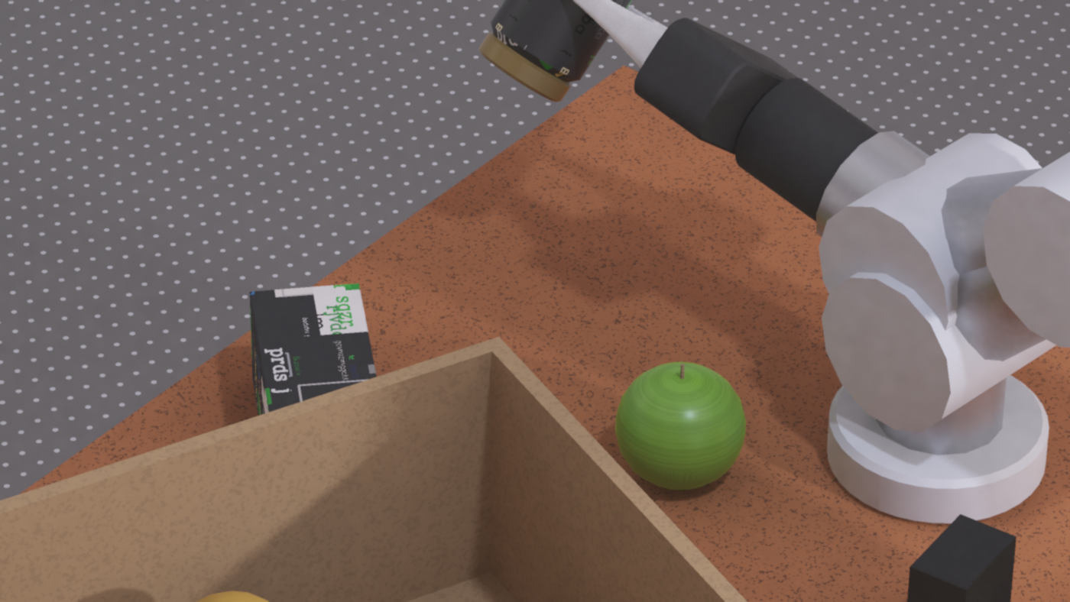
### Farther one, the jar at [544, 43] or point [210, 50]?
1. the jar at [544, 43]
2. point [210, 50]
2

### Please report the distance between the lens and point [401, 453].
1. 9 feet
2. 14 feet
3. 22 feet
1

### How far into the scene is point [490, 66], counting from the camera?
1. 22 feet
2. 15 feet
2

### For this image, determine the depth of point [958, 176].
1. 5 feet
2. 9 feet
2

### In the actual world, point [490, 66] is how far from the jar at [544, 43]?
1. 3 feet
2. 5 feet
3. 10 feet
2

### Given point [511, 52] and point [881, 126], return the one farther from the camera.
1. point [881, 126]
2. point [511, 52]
1

